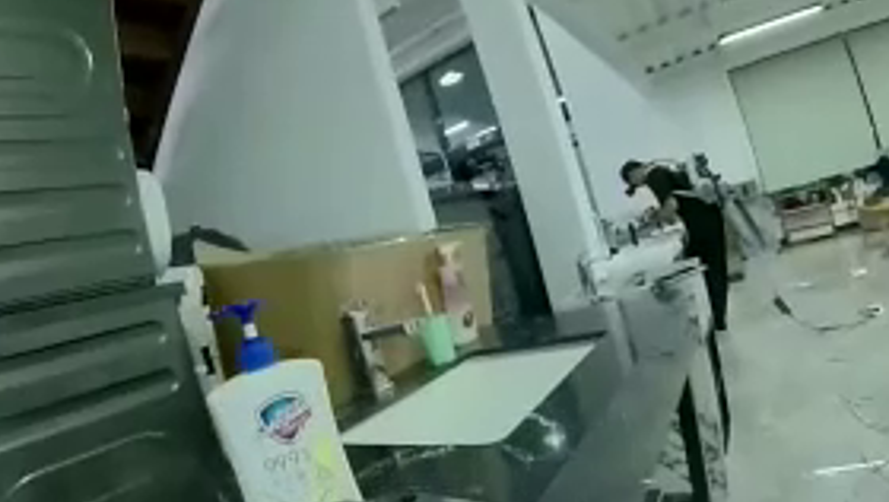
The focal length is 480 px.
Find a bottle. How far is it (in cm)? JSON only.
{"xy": [287, 440], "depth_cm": 34.0}
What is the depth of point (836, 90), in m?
4.028
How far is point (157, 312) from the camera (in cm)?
86.4
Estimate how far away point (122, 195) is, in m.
0.849
